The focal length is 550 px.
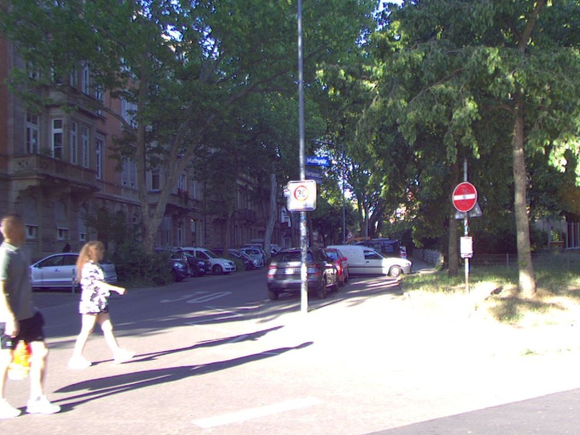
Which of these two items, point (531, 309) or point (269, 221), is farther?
point (269, 221)

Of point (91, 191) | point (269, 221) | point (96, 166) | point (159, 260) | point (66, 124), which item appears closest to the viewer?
point (159, 260)

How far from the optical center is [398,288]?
53.3 ft

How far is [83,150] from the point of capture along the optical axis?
1114 inches

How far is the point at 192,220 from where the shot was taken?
48.0 m

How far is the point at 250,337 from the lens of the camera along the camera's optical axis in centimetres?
992

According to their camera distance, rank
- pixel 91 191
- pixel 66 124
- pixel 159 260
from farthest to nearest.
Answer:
1. pixel 91 191
2. pixel 66 124
3. pixel 159 260

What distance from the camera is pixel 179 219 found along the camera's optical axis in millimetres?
44702

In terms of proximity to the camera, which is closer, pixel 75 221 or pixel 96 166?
pixel 75 221

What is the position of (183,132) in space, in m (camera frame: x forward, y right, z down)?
(24.91, -4.87, -3.69)

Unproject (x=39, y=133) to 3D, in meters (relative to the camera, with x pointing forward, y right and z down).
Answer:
(25.98, -11.96, -3.86)

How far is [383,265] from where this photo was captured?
26.2 meters

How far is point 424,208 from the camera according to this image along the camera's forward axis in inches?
850

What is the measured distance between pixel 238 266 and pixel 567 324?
26.4 meters

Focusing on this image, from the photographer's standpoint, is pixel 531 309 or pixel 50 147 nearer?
pixel 531 309

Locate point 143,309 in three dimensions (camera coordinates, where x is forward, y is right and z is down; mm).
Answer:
(13632, -3719, 2248)

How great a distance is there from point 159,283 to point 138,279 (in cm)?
86

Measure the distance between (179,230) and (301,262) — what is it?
103 ft

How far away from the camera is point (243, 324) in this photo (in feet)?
38.2

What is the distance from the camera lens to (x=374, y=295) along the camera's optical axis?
48.1 ft

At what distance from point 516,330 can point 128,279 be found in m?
16.0

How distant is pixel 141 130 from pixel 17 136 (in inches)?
214

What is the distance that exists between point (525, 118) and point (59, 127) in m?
21.4
